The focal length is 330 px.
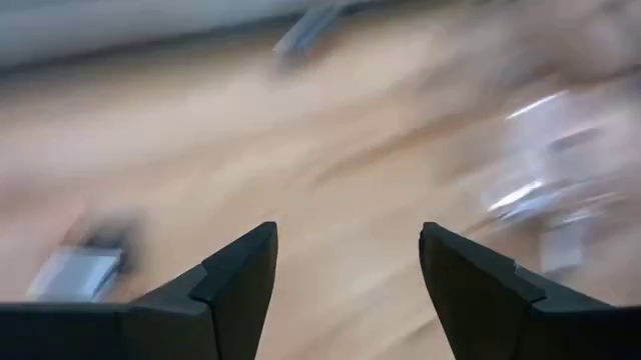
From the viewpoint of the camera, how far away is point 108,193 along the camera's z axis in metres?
0.23

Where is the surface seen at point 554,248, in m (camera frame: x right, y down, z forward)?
(0.214, 0.061, 0.297)

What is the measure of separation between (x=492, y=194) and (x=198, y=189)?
256mm

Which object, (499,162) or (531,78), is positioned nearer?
(499,162)

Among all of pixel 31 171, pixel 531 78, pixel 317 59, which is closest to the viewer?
pixel 31 171

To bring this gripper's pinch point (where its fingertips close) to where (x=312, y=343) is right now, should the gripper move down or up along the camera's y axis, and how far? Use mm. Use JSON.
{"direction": "down", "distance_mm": 95}

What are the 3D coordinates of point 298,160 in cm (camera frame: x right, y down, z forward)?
(-1.9, -1.8, 26.4)

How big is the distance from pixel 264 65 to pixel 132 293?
20.2 centimetres

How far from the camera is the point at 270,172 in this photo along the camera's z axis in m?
0.26

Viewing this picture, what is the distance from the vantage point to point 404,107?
0.993 ft

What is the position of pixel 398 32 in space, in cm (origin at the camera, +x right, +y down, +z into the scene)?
(7.6, -15.2, 32.7)

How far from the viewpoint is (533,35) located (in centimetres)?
37.6

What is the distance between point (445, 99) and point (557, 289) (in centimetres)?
28.3

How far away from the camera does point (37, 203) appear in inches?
8.40

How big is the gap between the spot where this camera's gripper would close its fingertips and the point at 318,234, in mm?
143

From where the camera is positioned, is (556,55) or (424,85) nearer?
(424,85)

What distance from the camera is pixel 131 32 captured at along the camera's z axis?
250 mm

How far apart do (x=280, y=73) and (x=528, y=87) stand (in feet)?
0.88

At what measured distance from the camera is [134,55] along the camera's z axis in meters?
0.26

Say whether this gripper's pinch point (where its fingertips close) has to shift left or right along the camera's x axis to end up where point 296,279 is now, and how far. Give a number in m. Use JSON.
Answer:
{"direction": "left", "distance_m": 0.029}

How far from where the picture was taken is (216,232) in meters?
0.23

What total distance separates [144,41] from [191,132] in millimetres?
82

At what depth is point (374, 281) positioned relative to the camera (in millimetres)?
251

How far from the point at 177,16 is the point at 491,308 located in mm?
298

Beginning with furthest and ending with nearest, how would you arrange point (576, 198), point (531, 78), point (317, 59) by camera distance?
point (531, 78) → point (576, 198) → point (317, 59)

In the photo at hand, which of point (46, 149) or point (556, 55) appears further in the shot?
point (556, 55)

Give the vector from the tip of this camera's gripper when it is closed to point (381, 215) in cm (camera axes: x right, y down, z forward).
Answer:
(3.8, 0.8, 15.8)
